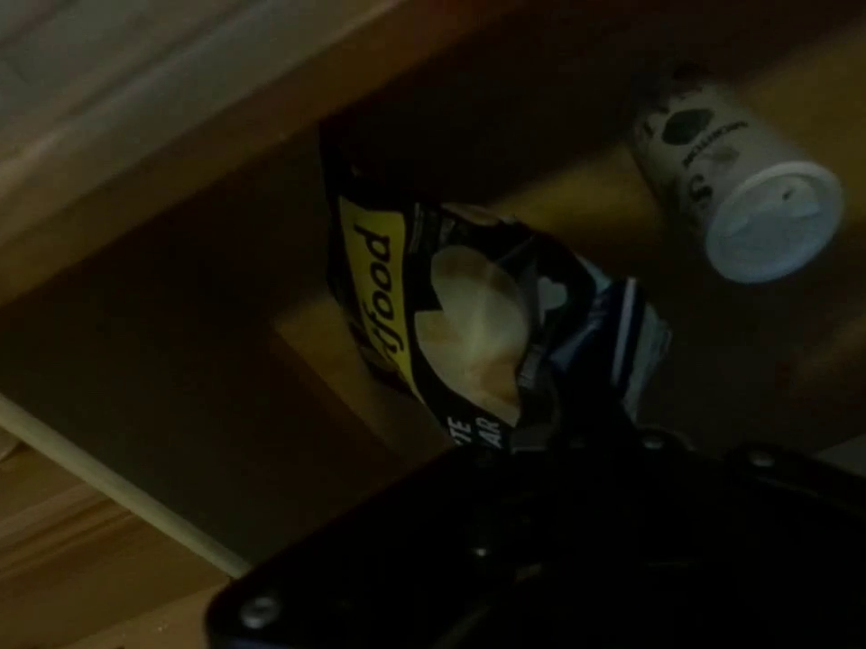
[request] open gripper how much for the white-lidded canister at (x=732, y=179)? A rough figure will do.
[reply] Roughly 4 centimeters
